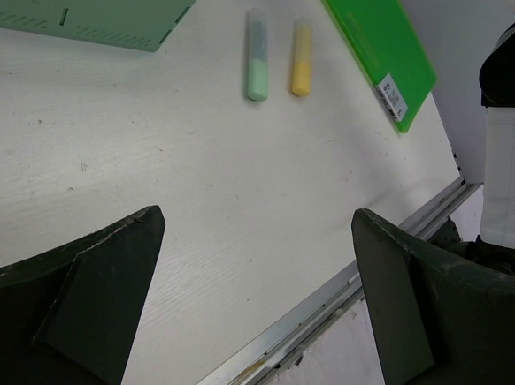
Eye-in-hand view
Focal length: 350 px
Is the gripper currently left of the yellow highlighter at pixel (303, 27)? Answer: Yes.
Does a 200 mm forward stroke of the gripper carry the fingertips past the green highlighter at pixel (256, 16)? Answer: No.
